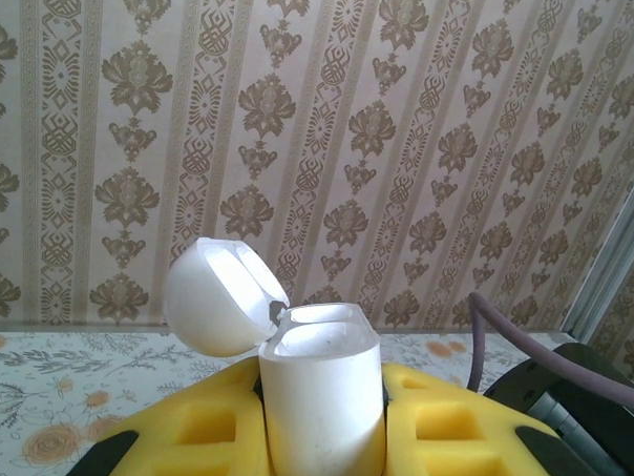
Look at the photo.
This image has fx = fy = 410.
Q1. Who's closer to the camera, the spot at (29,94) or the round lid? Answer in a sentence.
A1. Comparing the spot at (29,94) with the round lid, the nearer to the camera is the round lid.

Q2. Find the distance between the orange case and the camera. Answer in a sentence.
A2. I don't see an orange case.

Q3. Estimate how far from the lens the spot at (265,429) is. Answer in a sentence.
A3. The distance between the lens and the spot at (265,429) is 7.4 cm.

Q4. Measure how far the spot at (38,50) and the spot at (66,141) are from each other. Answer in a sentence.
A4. The straight-line distance between the spot at (38,50) and the spot at (66,141) is 8.8 cm.

